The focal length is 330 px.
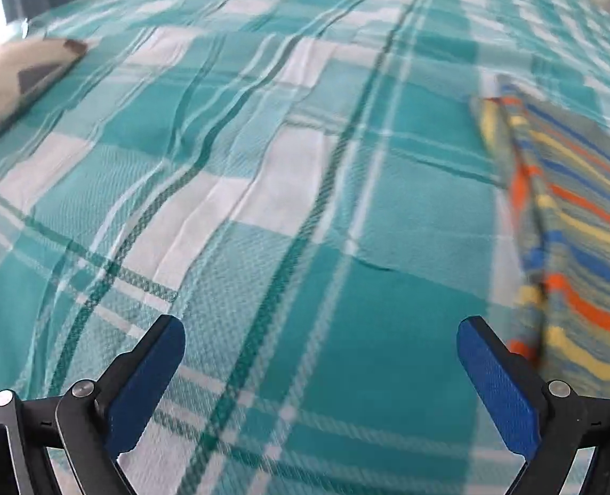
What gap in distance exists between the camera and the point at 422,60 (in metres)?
0.250

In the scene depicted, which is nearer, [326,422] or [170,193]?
[326,422]

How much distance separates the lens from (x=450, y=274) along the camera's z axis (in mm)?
142

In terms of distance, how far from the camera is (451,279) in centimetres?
14.1

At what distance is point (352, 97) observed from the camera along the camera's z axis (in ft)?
0.694

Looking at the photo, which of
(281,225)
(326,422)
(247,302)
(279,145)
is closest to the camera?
(326,422)

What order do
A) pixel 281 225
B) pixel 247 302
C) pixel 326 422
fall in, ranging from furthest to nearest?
pixel 281 225 > pixel 247 302 > pixel 326 422

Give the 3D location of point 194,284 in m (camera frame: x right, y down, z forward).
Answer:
(-0.048, 0.016, 0.137)

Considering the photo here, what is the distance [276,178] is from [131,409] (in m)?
0.133

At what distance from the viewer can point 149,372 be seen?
7.9cm

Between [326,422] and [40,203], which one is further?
[40,203]

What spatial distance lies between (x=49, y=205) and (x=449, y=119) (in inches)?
10.92

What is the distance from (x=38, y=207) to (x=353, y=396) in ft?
0.694

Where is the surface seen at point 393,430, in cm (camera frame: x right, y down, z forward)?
(3.2, 6.9, 10.6)

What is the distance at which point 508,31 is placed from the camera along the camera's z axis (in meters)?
0.395

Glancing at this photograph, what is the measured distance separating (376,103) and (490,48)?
0.212m

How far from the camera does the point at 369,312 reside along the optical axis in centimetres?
13.2

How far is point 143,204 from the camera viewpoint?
161 millimetres

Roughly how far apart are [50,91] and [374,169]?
349mm

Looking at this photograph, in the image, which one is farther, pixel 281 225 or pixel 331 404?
pixel 281 225

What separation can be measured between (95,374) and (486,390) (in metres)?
0.144

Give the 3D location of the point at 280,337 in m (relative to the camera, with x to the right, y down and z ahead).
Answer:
(-0.010, 0.036, 0.126)

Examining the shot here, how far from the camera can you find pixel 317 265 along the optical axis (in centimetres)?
14.4
